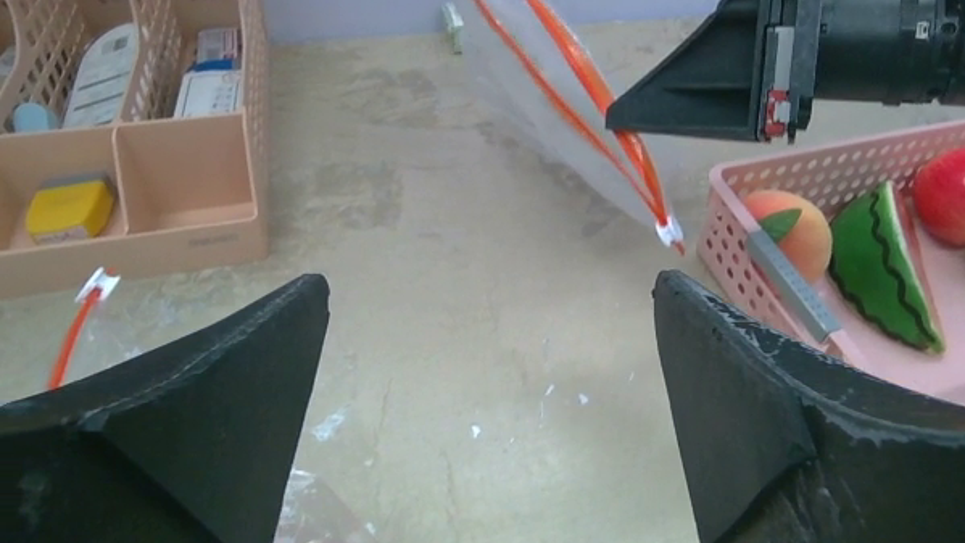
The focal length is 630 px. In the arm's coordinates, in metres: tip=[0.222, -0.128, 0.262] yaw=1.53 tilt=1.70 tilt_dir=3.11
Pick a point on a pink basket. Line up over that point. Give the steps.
Pink basket: pixel (838, 168)
Where the gripper would land: below the picture
Offset right in the picture ≈ 0.284 m
Offset up in the picture ≈ 0.294 m
Picture right, in the arm's axes = (cos(yaw), sin(yaw)) = (cos(1.53), sin(1.53)) = (0.041, 0.999)
Picture up, in the arm's axes = (-sin(yaw), cos(yaw)) = (-0.999, 0.041)
Move = offset right × picture right + offset up × picture up = 0.284 × (0.041, 0.999) + 0.294 × (-0.999, 0.041) = (-0.282, 0.296) m
New position = tip + move = (0.222, -0.128) + (-0.282, 0.296) = (-0.060, 0.168) m
Length of the move = √((-0.282)² + 0.296²) = 0.409 m
Lined up to begin with (within 0.02 m)? 0.409 ≥ 0.02, so no
